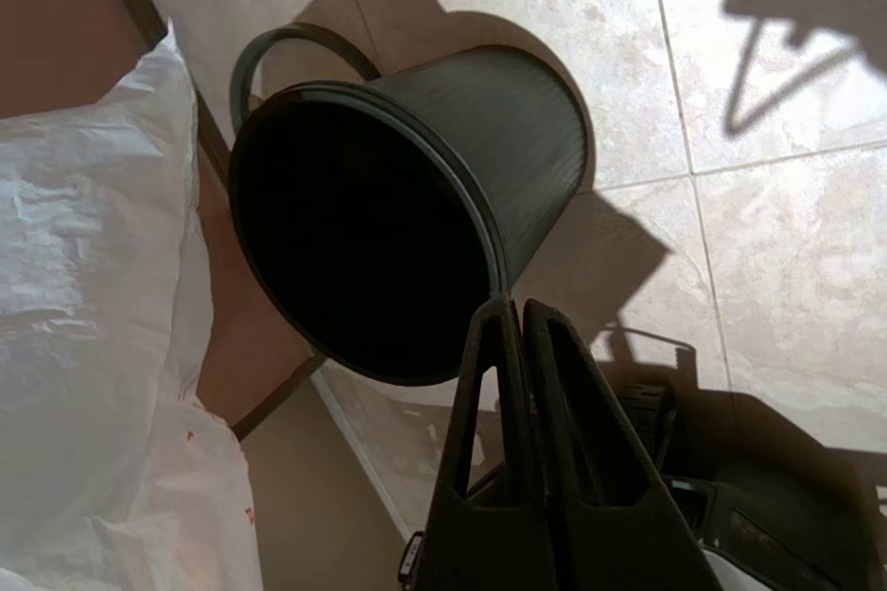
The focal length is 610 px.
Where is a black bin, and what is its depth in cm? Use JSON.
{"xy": [408, 173], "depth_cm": 67.9}
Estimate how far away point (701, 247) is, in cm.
63.9
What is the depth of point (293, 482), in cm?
106.3
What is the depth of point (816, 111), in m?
0.524
